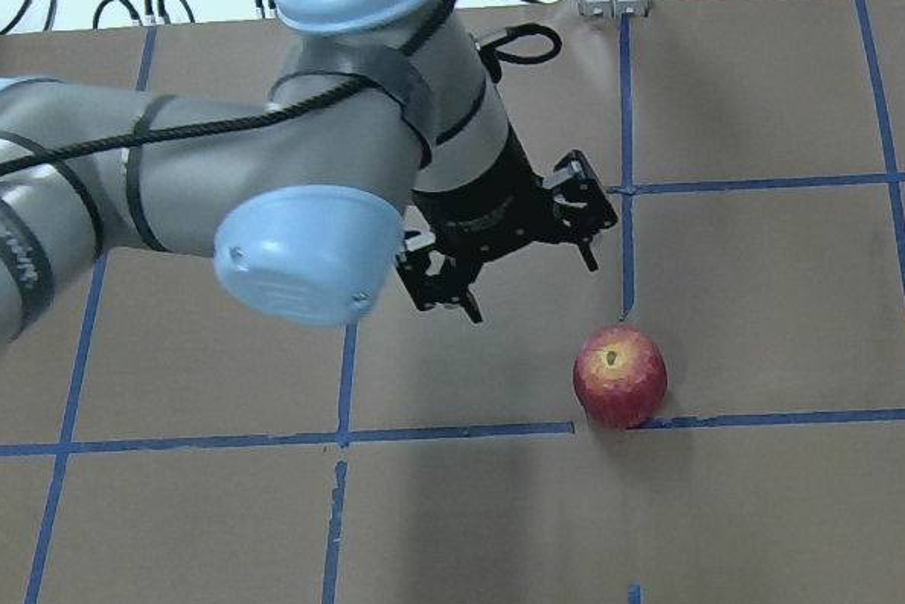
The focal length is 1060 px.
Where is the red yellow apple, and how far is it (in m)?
(619, 371), 0.830 m
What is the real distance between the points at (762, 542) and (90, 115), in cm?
54.9
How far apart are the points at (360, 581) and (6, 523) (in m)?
0.305
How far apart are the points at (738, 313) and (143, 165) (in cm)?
55.0
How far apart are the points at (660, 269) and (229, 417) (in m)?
0.395
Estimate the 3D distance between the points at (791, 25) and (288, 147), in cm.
71.7
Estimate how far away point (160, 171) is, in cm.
47.8
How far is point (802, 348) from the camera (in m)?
0.904
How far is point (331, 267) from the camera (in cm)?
46.6
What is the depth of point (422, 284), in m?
0.714
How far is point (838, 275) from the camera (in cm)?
93.5
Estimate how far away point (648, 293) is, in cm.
93.9
